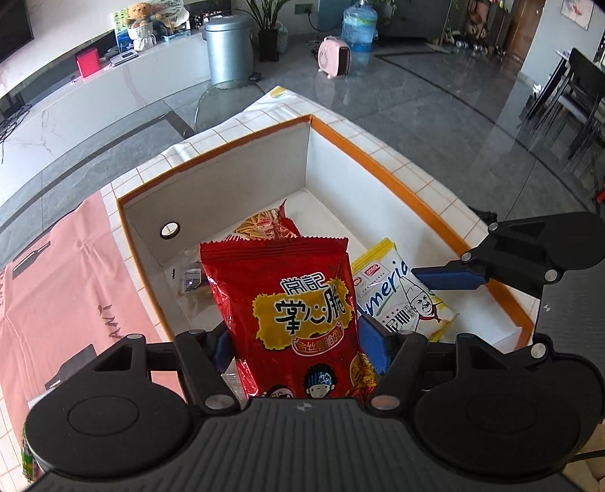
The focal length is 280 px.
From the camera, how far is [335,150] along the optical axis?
0.960 ft

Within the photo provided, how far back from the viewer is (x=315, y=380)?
12.0 centimetres

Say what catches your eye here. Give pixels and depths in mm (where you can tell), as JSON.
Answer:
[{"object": "small clear wrapper", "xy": [191, 278]}, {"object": "pink runner", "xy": [57, 273]}, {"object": "red snack bag", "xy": [303, 314], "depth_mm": 126}, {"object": "orange-rimmed white box", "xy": [242, 178], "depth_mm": 289}]

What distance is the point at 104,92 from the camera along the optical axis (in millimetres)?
1011

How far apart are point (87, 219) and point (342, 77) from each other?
5.522 ft

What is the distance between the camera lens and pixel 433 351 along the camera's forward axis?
0.086 metres

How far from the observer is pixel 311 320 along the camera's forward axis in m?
0.126

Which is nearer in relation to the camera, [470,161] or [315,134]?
[315,134]

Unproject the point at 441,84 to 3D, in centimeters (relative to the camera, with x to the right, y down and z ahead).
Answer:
(104.0, -127.7, 167.4)

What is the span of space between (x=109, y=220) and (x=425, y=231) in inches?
15.18

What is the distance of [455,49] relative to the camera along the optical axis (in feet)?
8.366

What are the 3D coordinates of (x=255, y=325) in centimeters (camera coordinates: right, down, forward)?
(-2.1, 3.1, 11.8)

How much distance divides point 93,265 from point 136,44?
1.526 m

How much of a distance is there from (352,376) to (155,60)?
1667 mm

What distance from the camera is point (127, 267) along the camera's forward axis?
286 millimetres

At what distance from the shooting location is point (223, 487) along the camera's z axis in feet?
0.113

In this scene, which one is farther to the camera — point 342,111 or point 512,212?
point 342,111

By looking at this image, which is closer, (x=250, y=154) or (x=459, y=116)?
(x=250, y=154)
